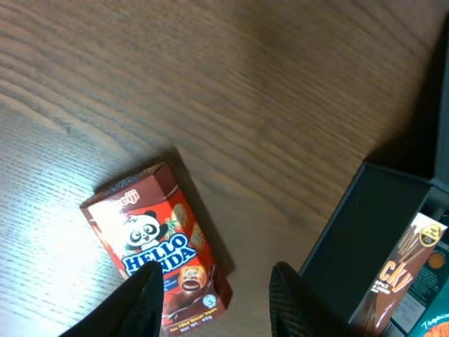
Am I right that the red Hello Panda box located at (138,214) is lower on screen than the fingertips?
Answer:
No.
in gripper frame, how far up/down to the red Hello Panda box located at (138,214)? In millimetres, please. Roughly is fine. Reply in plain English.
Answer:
You'd move 64 mm down.
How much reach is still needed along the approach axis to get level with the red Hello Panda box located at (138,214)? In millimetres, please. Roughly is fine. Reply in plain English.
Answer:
127 mm in the pointing direction.
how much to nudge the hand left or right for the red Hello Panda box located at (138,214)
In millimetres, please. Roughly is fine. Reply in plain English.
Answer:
It's 58 mm to the left.
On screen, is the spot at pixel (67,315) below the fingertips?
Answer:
Yes.
